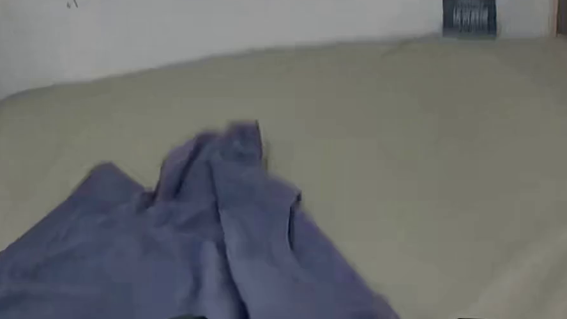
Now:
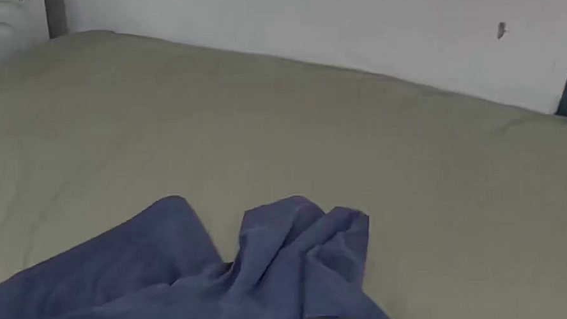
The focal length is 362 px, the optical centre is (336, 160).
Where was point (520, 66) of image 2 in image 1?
[395, 1]
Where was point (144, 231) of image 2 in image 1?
[85, 192]
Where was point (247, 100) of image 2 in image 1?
[157, 94]
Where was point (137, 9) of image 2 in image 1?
[48, 61]
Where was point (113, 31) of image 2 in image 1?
[32, 88]
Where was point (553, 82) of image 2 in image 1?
[430, 7]
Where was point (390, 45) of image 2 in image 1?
[275, 19]
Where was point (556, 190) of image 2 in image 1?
[440, 77]
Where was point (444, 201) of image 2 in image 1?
[333, 107]
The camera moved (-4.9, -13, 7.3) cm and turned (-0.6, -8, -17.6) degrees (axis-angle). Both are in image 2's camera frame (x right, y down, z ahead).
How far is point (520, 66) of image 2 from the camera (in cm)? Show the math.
Same point in image 1: (395, 1)
Lens distortion: too large to triangulate
Depth ≈ 87.4 cm
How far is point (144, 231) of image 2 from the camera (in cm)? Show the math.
Same point in image 1: (85, 192)
Lens distortion: too large to triangulate
Depth ≈ 35.5 cm
